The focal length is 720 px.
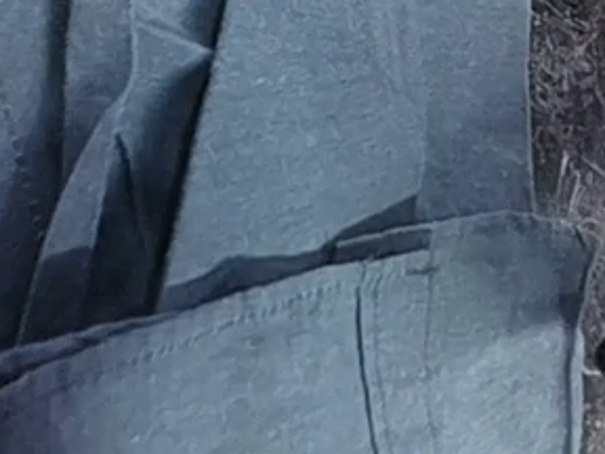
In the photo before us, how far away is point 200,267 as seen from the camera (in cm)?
14.8

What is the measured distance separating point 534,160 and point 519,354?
4.48 inches

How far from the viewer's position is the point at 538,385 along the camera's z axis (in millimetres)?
237

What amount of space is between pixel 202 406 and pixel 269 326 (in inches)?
0.97

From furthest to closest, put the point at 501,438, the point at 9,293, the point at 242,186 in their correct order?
the point at 501,438 > the point at 242,186 > the point at 9,293

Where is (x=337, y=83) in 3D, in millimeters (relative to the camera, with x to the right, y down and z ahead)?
(9, -37, 184)

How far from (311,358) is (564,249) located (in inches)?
5.05

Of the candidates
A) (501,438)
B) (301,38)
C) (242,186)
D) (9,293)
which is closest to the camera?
(9,293)

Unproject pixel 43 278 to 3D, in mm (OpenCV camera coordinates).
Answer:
(-49, 9, 131)

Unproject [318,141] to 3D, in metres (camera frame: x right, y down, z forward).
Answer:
(0.004, -0.021, 0.174)

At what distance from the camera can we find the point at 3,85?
134mm

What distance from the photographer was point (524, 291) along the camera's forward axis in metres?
0.231

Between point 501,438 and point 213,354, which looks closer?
point 213,354

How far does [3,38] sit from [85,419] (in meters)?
0.075

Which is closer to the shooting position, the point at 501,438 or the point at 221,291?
the point at 221,291

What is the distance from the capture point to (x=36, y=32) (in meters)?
0.138

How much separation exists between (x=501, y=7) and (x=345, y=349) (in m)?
0.149

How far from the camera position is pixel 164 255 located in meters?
0.146

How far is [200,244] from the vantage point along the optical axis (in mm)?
148

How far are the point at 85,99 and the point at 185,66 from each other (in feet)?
0.086

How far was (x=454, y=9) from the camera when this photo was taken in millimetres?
240

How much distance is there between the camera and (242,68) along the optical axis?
16.1 centimetres
